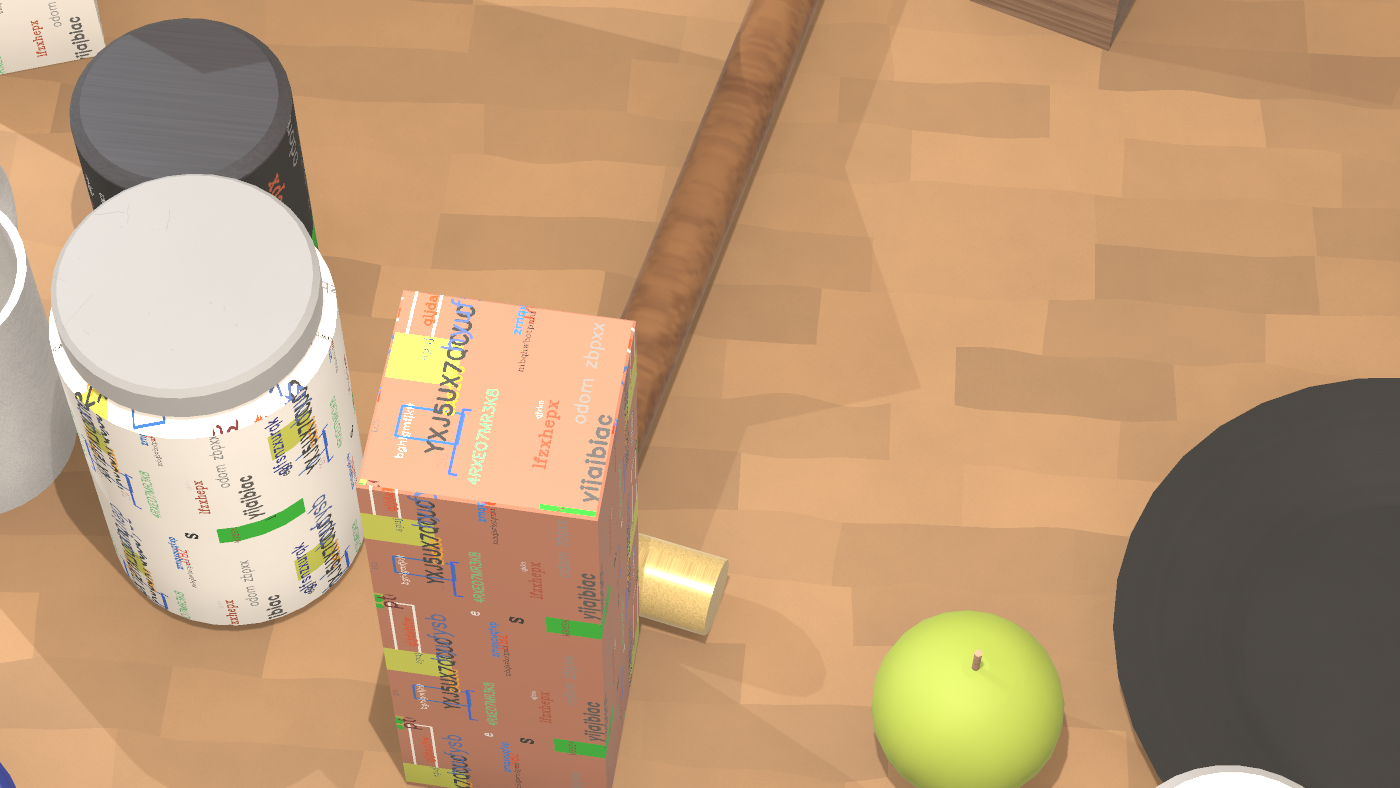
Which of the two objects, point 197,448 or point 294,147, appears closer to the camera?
point 197,448

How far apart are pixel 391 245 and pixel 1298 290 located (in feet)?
1.09

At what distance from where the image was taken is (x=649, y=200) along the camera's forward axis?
112.6cm

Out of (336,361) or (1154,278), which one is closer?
(336,361)

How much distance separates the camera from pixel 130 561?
101.6 cm

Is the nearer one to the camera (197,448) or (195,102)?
(197,448)

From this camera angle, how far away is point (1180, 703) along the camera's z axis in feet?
3.31

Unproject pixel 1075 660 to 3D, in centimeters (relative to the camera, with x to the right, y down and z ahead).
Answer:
(12.8, 9.0, 103.0)

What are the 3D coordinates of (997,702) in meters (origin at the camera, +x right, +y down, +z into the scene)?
(0.094, 0.098, 0.960)

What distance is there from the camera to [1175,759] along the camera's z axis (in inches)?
39.23

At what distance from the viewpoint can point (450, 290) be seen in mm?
1104

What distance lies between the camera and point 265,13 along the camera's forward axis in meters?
1.17

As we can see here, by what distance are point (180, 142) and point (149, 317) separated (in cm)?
10.3

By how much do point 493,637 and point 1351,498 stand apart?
0.33m

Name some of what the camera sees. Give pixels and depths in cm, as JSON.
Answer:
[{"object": "box", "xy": [505, 540], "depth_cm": 84.5}]

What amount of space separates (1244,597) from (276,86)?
0.37 meters

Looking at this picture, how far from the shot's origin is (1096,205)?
1.13 meters

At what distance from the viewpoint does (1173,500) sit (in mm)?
1047
